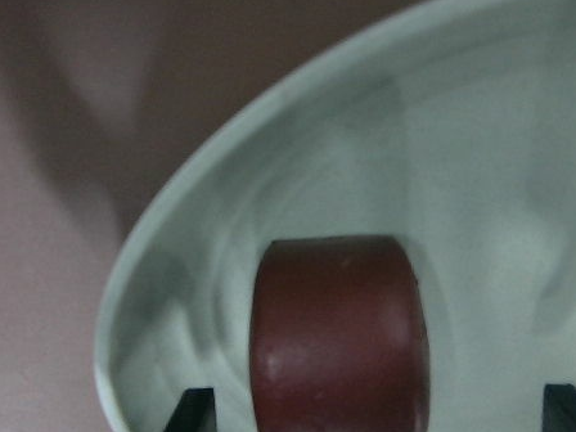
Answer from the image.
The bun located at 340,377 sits 11.4 cm from the camera.
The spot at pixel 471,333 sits 16.0 cm from the camera.
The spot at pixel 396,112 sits 11.0 cm from the camera.
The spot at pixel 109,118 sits 11.4 cm from the camera.
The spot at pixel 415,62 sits 9.9 cm from the camera.
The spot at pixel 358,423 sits 11.8 cm from the camera.
